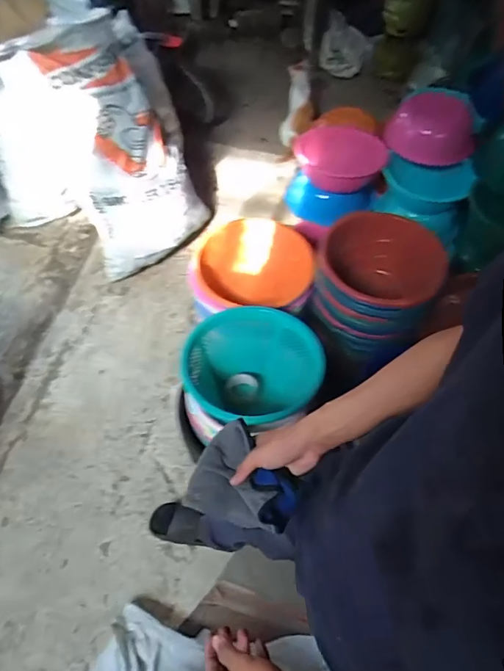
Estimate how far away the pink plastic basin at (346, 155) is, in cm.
174.2
